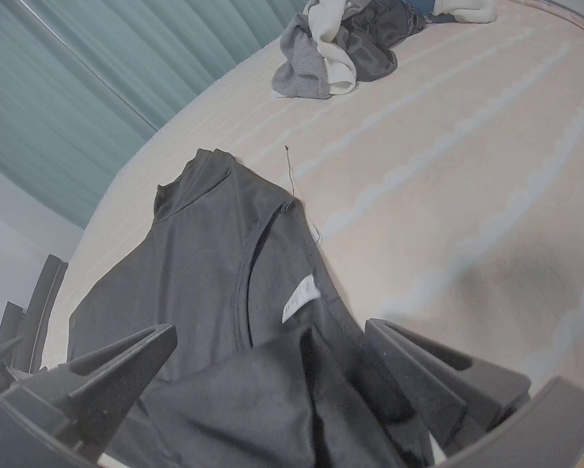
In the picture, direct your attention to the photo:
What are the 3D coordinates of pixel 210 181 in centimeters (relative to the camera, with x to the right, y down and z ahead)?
(-11.7, -7.7, 28.1)

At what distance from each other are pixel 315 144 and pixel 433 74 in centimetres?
18.3

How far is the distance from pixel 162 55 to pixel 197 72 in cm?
27.4

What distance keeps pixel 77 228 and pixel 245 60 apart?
2599mm

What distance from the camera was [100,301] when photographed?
0.288 m

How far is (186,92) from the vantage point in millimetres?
1148

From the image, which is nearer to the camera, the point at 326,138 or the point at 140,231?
the point at 326,138

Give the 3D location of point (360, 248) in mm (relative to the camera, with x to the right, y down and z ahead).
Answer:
(49, 10, 145)

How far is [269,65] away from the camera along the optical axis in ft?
1.762

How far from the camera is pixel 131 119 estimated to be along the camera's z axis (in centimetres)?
114.8

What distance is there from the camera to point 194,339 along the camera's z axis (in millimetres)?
162

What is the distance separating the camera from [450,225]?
4.75 inches

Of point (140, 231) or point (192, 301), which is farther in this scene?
point (140, 231)

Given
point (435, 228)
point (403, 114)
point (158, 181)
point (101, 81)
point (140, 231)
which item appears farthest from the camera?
point (101, 81)

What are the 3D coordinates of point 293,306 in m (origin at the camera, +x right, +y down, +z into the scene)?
(0.001, 0.050, 0.139)

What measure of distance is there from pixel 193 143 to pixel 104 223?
1.791ft

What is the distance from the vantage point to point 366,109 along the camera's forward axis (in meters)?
0.215

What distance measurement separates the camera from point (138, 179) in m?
0.604

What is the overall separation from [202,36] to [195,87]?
0.356m

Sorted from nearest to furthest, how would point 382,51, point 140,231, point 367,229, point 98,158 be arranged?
1. point 367,229
2. point 382,51
3. point 140,231
4. point 98,158

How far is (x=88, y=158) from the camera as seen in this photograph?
1.213 metres

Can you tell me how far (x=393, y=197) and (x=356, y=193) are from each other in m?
0.030

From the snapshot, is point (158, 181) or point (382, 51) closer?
point (382, 51)
